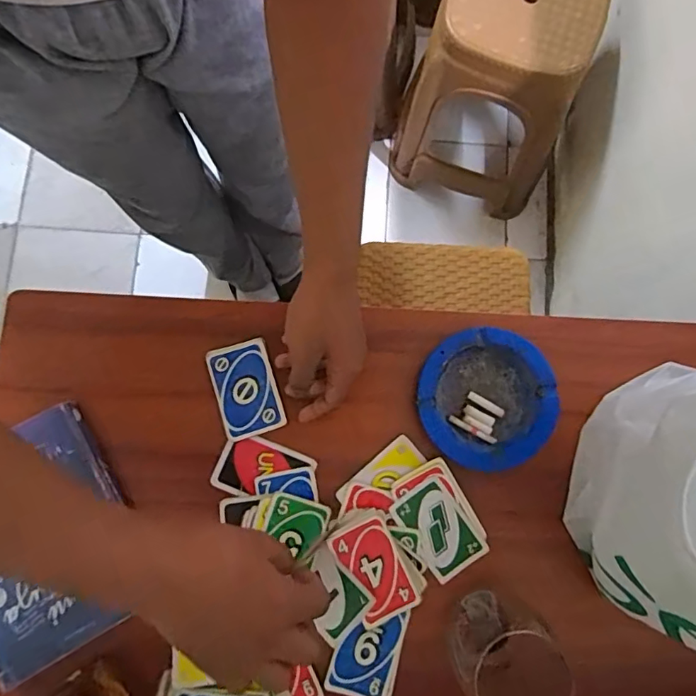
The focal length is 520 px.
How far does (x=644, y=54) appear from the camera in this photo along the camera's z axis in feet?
2.860

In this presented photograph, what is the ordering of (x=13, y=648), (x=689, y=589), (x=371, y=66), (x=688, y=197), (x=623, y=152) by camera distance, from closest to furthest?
(x=689, y=589), (x=371, y=66), (x=13, y=648), (x=688, y=197), (x=623, y=152)

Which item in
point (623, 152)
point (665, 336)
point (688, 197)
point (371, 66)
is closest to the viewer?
point (371, 66)

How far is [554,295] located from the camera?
3.960ft

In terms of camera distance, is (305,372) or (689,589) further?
(305,372)

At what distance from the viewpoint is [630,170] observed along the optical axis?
92.3 centimetres

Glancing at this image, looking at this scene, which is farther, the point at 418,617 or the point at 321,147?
the point at 418,617

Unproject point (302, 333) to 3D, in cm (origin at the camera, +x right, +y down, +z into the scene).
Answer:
(-3.5, -1.2, 41.0)

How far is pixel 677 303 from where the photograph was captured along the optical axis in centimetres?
82.2

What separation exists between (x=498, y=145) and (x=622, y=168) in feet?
1.371

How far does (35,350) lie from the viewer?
0.498 m

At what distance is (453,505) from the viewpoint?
0.478 m

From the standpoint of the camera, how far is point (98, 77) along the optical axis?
531 millimetres

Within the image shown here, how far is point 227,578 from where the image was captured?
1.080ft

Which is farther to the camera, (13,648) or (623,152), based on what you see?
(623,152)

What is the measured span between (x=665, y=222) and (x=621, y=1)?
47.4 cm

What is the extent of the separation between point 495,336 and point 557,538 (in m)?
0.199

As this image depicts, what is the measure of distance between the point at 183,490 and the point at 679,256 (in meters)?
0.802

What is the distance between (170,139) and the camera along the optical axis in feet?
2.333

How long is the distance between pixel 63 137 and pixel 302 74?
372mm

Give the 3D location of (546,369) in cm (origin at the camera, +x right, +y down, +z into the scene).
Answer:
(19.1, 2.1, 48.7)

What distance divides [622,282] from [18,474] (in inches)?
39.12

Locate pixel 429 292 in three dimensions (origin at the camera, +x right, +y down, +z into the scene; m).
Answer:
(0.126, -0.085, 0.791)
